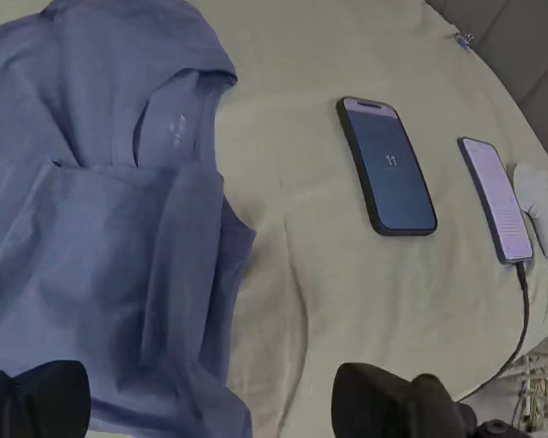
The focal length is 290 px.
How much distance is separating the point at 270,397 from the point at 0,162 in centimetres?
28.0

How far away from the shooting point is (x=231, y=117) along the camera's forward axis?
0.246m

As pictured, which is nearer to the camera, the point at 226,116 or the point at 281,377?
the point at 281,377

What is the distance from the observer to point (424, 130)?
0.308 metres

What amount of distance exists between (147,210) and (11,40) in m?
0.347

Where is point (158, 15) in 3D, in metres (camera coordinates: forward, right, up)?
(0.261, -0.118, 0.237)

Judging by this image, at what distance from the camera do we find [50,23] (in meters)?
0.239

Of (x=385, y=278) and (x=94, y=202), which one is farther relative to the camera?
(x=385, y=278)

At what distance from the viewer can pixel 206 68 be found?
0.801 ft

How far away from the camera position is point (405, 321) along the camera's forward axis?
0.208m

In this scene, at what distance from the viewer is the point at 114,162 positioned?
7.62 inches

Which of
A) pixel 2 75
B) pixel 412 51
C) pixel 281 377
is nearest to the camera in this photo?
pixel 281 377

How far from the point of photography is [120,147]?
0.200m

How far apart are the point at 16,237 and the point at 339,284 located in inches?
9.22

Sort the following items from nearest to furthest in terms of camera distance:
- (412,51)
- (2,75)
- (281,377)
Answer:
(281,377), (2,75), (412,51)

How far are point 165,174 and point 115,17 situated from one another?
0.776 ft

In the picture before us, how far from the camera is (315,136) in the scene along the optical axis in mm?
260

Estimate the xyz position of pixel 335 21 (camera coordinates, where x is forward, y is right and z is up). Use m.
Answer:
(0.376, 0.108, 0.298)

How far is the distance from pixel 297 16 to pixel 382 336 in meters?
0.412

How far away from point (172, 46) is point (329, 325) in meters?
0.293

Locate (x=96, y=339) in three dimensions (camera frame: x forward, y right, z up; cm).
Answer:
(15.0, -11.1, -7.8)

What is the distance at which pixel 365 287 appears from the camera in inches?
8.29

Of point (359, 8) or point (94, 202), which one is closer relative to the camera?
point (94, 202)
